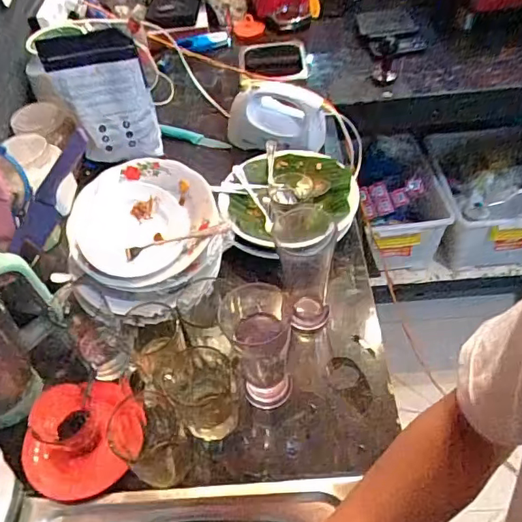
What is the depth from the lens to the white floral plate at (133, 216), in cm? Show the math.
Edges: (66, 222), (220, 222)
Physical span across the view ~ 22.0 cm
Apparent span = 220 - 66 = 154 px
Focal length ~ 510 px
Distance = focal length * physical span / apparent span = 510 * 22.0 / 154 = 72.9 cm
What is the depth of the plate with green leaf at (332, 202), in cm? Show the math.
Edges: (216, 198), (359, 198)
Physical span across the view ~ 23.5 cm
Apparent span = 359 - 216 = 143 px
Distance = focal length * physical span / apparent span = 510 * 23.5 / 143 = 83.8 cm
